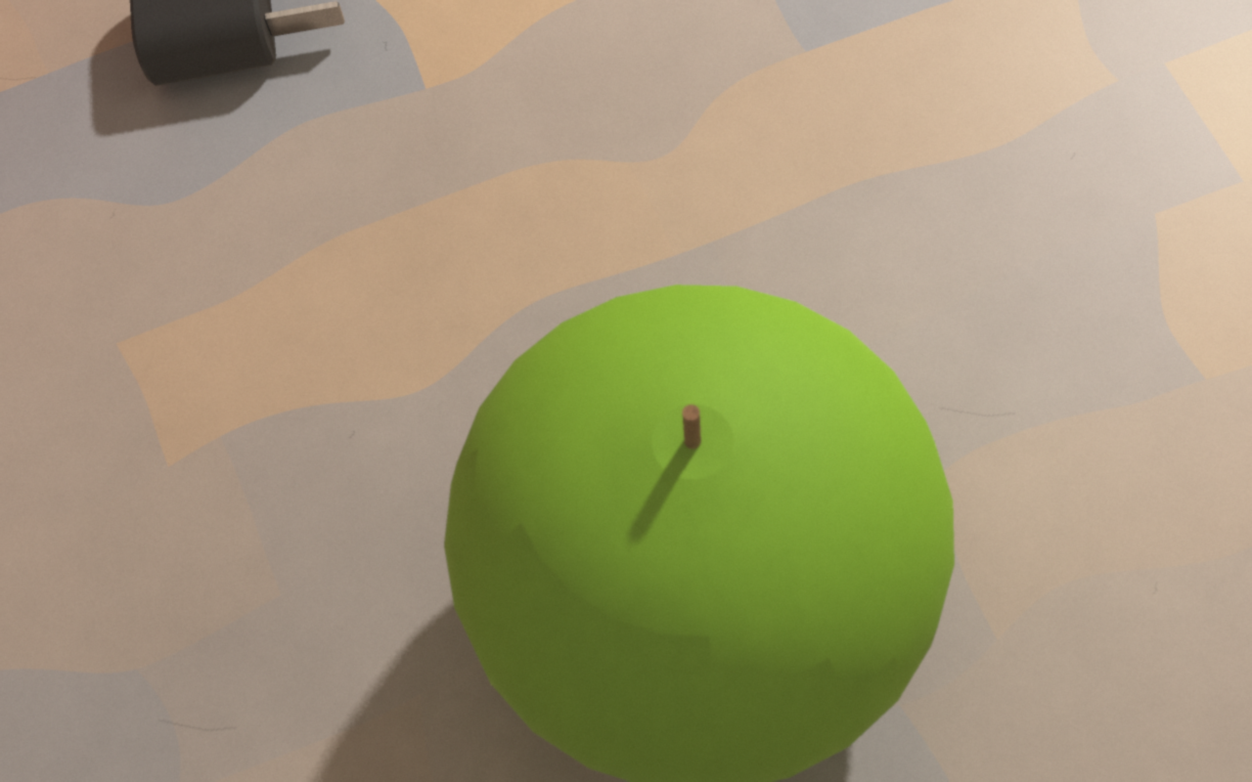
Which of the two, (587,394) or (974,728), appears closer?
(587,394)

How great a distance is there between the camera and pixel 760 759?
262 mm

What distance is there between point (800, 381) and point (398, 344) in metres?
0.117

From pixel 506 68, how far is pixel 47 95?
0.102 m

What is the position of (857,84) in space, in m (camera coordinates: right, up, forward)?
(0.050, 0.066, 0.371)

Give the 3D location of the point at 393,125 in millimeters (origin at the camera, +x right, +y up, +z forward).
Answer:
(-50, 58, 373)

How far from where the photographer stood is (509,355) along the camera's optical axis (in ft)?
1.140

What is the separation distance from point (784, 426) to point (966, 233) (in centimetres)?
11.6

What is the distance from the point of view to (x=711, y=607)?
0.811 ft

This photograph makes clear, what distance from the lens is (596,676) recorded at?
9.96 inches

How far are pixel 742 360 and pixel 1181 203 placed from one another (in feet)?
0.454

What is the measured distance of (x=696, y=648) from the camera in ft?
0.814

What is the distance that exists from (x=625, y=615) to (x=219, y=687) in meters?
0.107

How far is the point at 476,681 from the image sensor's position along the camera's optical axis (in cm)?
31.9

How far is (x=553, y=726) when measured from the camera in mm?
267

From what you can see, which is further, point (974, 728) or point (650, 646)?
point (974, 728)

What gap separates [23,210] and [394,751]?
14.7 centimetres

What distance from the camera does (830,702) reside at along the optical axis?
0.257 m

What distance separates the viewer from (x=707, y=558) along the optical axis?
247 mm

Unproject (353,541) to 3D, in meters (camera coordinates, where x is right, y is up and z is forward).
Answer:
(-0.053, -0.029, 0.332)
